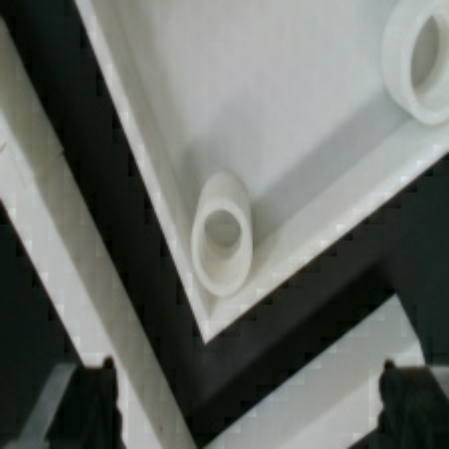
Q: the small white chunky plastic leg at pixel (221, 233) how wide
A: 3.1 cm
Q: Camera-to-small white chunky plastic leg at pixel (221, 233) range?
A: 19.6 cm
